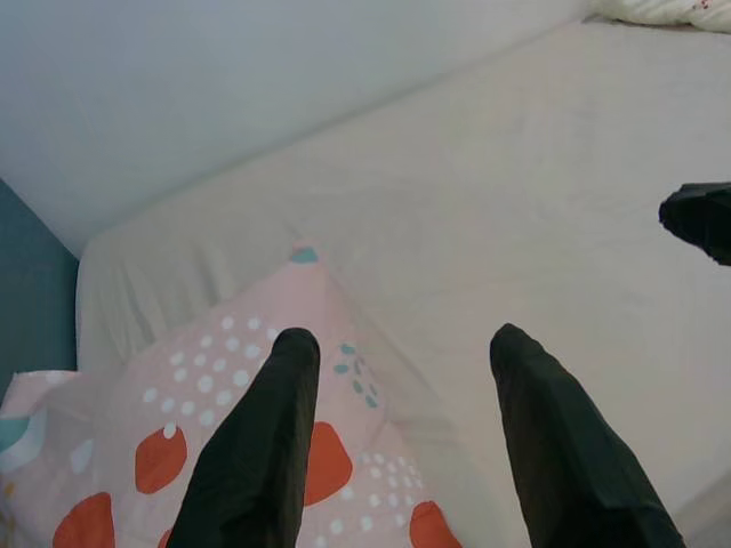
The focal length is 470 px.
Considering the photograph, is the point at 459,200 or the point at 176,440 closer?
the point at 176,440

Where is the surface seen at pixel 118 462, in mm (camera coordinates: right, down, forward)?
(-190, 144, 350)

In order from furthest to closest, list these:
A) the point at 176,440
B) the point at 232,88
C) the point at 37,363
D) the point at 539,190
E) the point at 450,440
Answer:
1. the point at 232,88
2. the point at 539,190
3. the point at 37,363
4. the point at 450,440
5. the point at 176,440

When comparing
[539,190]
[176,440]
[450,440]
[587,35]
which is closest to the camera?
[176,440]

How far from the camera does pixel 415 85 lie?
3.298 feet

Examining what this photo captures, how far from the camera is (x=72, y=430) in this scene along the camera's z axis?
0.39 m

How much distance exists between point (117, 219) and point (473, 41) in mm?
829

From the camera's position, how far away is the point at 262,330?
420 mm

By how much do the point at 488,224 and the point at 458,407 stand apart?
0.28 meters

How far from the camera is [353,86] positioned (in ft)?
3.11

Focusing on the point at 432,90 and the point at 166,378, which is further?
the point at 432,90

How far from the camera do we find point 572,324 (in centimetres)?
51.2

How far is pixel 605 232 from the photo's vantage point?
59.5 centimetres

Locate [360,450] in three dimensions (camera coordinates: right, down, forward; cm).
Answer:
(-0.6, 13.3, 34.8)

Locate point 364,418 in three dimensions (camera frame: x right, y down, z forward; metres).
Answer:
(-0.003, 0.117, 0.377)

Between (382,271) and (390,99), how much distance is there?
51.5 cm

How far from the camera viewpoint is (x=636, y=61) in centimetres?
88.6

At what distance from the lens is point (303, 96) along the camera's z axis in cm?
91.4

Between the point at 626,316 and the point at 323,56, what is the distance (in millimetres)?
707

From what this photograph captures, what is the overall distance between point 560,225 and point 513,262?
0.300 ft

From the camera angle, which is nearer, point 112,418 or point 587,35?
point 112,418

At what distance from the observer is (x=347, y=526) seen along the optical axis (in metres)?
0.31

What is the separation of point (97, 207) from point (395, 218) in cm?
56.8
